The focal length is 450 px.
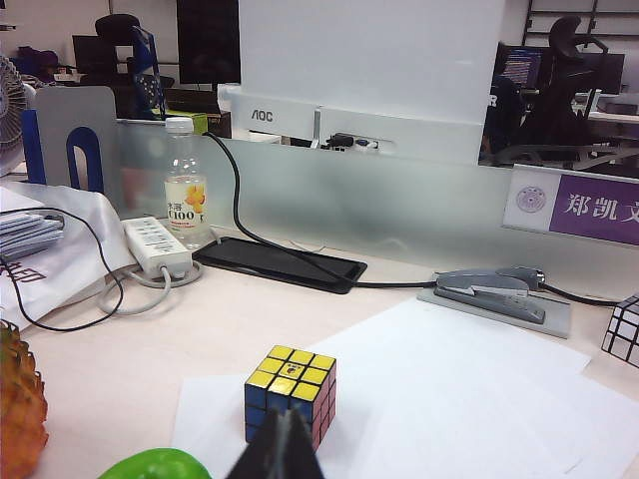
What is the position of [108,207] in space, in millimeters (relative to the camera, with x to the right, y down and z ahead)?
(-327, -47, 688)

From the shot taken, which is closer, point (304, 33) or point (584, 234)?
point (584, 234)

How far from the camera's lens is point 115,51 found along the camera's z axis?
4032mm

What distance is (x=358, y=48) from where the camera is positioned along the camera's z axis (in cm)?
80.8

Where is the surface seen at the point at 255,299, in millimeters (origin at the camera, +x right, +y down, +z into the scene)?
(-91, 80, 590)

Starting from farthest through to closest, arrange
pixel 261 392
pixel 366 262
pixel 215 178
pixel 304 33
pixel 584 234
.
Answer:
pixel 304 33
pixel 215 178
pixel 366 262
pixel 584 234
pixel 261 392

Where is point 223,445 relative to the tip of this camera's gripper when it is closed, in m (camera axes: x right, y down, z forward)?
(-0.073, 0.129, 0.269)

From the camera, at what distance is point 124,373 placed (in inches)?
17.47

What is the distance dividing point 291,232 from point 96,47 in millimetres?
4215

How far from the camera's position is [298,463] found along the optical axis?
0.08 meters

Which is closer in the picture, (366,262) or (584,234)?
(584,234)

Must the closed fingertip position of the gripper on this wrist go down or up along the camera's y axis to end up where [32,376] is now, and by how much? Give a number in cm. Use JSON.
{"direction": "down", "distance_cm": 6.2}

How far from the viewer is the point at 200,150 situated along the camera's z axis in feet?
2.58

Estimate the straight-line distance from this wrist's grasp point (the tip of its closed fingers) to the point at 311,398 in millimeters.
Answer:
252

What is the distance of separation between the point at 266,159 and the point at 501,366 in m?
0.48

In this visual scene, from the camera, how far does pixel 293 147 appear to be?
73.4 centimetres

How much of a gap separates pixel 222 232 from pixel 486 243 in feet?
1.47

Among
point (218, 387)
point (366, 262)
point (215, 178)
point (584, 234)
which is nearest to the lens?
point (218, 387)

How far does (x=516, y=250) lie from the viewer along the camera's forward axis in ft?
2.15

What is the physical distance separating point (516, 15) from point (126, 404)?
8200mm

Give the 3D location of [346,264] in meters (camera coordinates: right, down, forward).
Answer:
(0.033, 0.041, 0.694)

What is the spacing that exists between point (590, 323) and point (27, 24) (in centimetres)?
460.9

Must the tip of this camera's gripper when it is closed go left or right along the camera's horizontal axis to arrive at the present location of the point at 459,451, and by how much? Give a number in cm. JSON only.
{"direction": "right", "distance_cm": 11.7}

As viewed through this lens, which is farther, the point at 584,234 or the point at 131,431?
the point at 584,234

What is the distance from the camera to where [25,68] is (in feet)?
11.84

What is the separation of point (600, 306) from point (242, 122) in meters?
0.78

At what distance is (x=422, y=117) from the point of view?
78.0 cm
